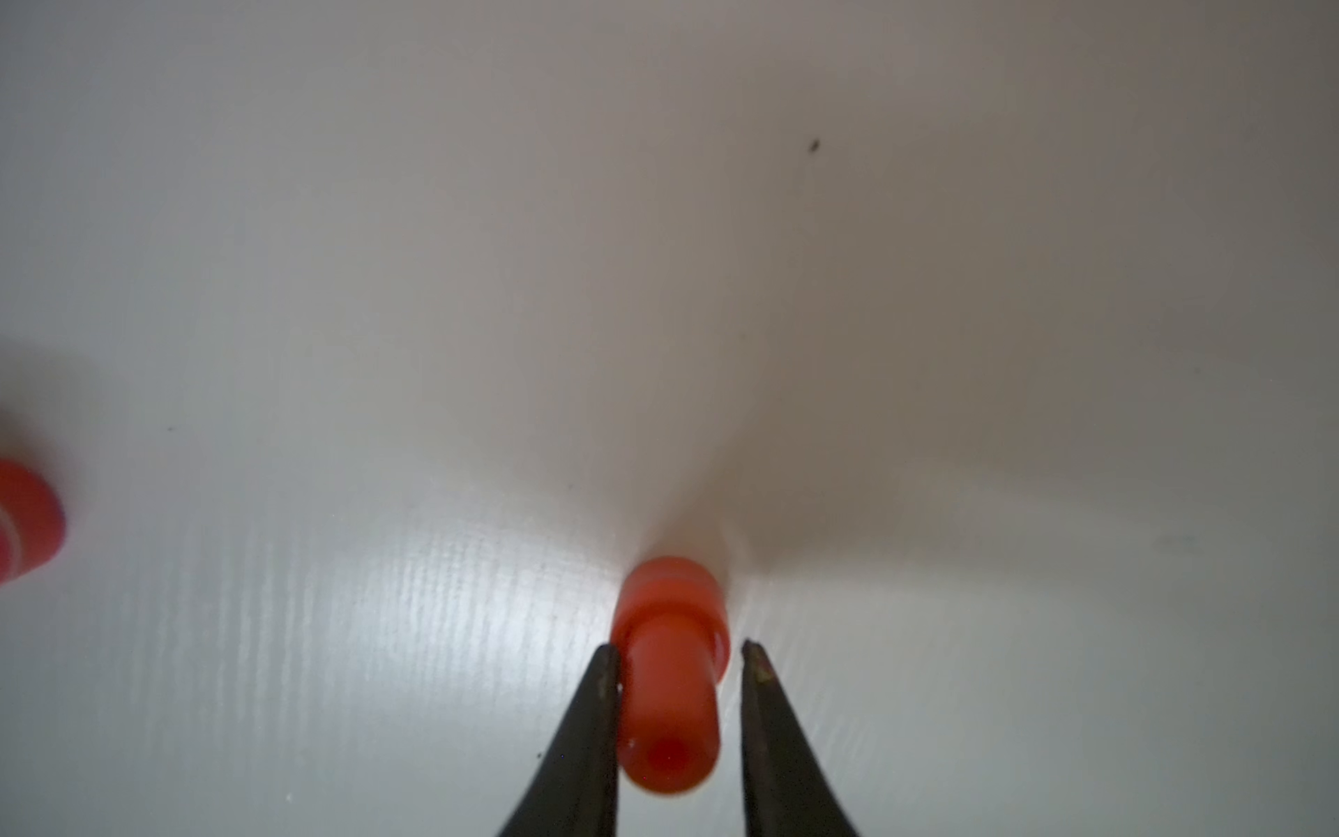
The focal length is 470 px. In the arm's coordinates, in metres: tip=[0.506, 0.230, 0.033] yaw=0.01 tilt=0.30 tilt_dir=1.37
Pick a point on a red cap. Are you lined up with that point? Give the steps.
Red cap: pixel (671, 635)
Spot straight below the gripper: (682, 678)
Gap right in the picture ≈ -0.002 m
Gap up in the picture ≈ 0.010 m
Picture right, in the arm's axes = (cos(yaw), sin(yaw)) = (cos(0.01), sin(0.01)) = (1.000, 0.010)
Picture up, in the arm's axes = (-sin(yaw), cos(yaw)) = (-0.010, 1.000)
Move = gap right × picture right + gap up × picture up = -0.002 × (1.000, 0.010) + 0.010 × (-0.010, 1.000) = (-0.002, 0.010) m
New position = tip + move = (0.506, 0.230) + (-0.002, 0.010) = (0.504, 0.240) m
Length of the move = √((-0.002)² + 0.010²) = 0.010 m
Lined up (within 0.02 m)? 0.010 < 0.02, so yes
